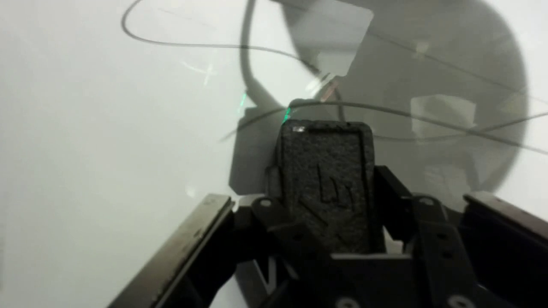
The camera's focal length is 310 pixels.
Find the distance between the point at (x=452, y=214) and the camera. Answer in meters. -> 0.125 m
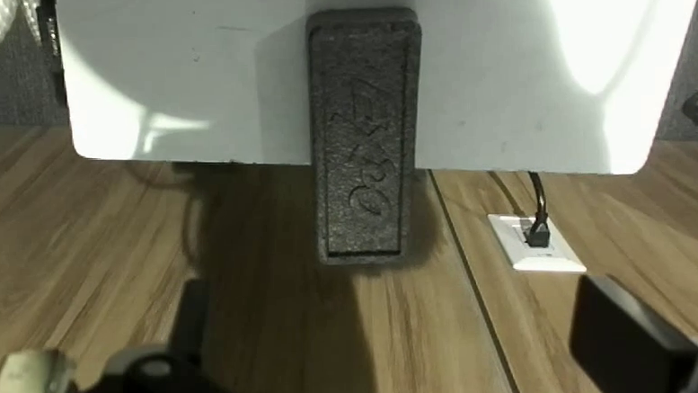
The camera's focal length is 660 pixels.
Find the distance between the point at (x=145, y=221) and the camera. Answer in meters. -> 0.884 m
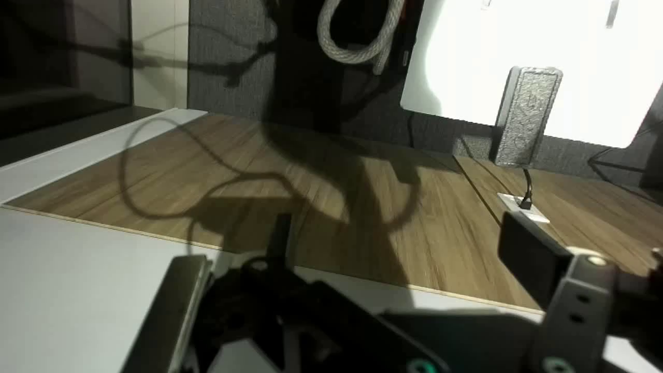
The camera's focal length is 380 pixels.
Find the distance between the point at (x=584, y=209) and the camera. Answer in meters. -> 1.090 m
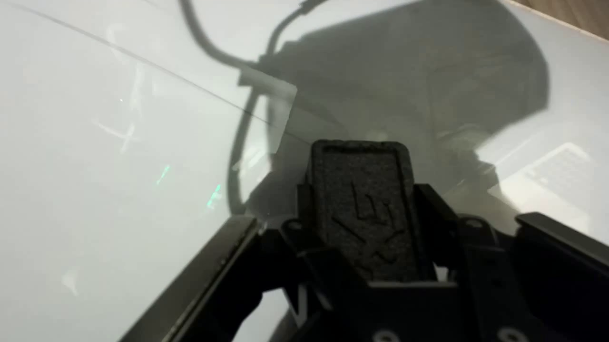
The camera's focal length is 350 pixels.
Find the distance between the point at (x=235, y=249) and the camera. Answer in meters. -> 0.107 m
